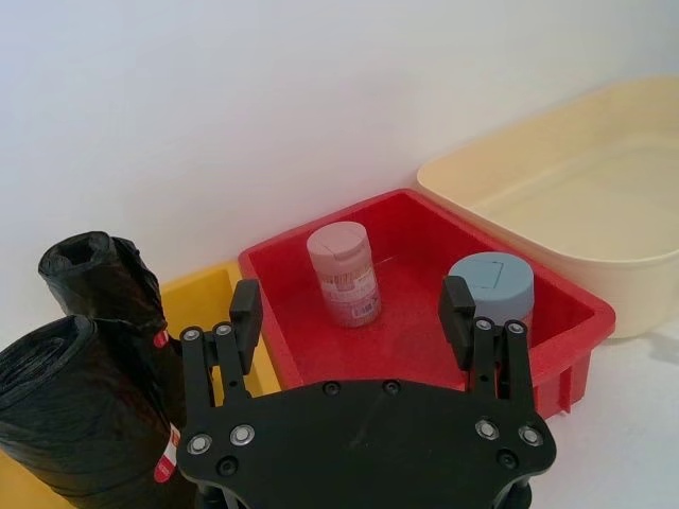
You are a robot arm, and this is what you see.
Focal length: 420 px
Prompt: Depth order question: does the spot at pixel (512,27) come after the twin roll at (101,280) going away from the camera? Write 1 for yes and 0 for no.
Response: 1

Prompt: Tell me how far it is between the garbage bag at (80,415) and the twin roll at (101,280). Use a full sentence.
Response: The distance of the garbage bag at (80,415) from the twin roll at (101,280) is about 9.7 centimetres.

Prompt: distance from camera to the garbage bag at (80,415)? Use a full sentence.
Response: Looking through the camera, the garbage bag at (80,415) is about 15.4 centimetres away.

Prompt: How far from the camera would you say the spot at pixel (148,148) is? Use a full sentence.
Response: Looking through the camera, the spot at pixel (148,148) is about 33.3 centimetres away.

